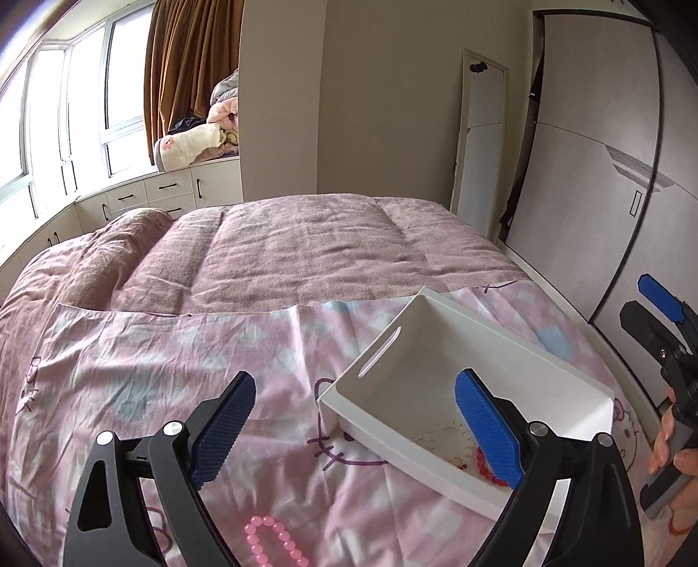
Pixel (378,247) is it farther from camera than pixel (353,87)?
a: No b: Yes
Answer: a
Pixel (133,237) is it farther from camera than pixel (195,215)?
a: Yes b: No
Answer: b
Pixel (533,191) is it farther from camera than pixel (387,284)?
a: Yes b: No
Answer: a
For this image, is pixel (430,279) less than 29in away from the camera?
a: Yes b: No
Answer: a
